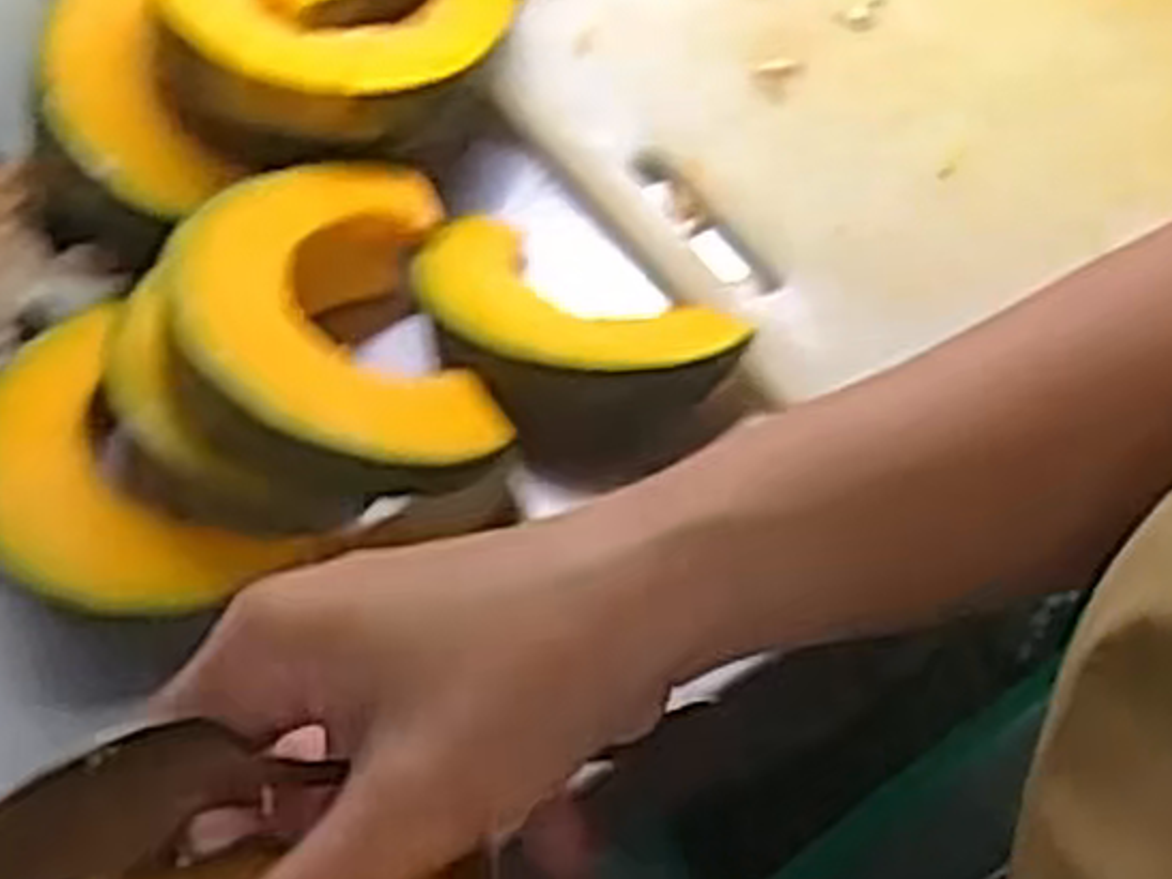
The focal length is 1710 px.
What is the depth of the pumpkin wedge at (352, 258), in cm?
51.7
